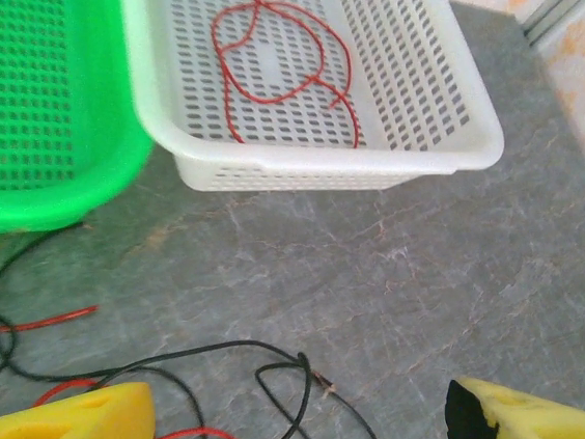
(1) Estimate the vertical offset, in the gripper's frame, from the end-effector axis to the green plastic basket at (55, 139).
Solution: 18 millimeters up.
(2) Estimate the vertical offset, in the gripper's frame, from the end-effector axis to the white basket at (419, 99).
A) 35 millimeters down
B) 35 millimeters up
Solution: B) 35 millimeters up
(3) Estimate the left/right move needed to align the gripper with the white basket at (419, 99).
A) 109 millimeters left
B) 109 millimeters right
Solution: B) 109 millimeters right
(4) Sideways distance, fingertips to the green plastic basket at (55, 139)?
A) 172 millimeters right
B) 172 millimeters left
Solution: B) 172 millimeters left
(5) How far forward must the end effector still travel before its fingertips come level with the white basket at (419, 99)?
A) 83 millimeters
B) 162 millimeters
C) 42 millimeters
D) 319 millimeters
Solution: D) 319 millimeters
